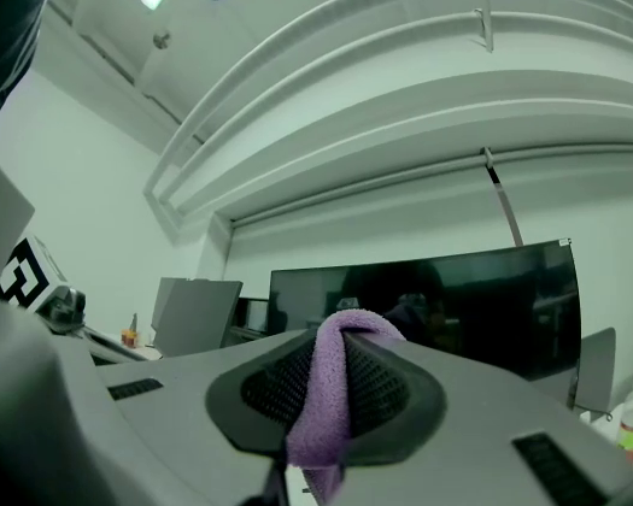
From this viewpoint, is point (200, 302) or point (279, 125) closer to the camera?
point (200, 302)

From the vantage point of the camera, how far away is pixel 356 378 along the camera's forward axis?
0.09 m

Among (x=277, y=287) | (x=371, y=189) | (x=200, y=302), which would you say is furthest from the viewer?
(x=371, y=189)

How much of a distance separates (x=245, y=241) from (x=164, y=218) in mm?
1270

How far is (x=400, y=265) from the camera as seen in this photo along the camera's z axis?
31.1 centimetres

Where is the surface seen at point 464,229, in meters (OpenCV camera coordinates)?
(0.599, -0.088, 0.601)

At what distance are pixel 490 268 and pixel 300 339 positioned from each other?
321mm

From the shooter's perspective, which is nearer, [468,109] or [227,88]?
[468,109]

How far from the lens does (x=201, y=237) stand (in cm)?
136.6

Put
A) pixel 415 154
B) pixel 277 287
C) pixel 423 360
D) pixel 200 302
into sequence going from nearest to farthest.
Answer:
pixel 423 360 < pixel 277 287 < pixel 200 302 < pixel 415 154

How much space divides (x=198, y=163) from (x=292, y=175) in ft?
2.70

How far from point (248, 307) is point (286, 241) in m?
0.76

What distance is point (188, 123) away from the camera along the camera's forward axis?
83.1 cm

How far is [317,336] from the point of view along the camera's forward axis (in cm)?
10.3

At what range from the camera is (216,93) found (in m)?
0.67

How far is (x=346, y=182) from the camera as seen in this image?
37.62 inches

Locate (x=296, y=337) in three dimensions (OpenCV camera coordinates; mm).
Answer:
(-12, 49, 101)

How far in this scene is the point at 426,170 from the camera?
2.396ft

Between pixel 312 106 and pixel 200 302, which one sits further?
pixel 312 106

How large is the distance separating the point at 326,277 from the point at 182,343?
59.8 centimetres

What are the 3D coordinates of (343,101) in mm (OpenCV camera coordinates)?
(127, -789, 767)

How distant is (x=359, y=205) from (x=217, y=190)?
1.25m

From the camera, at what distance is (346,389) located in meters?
0.10
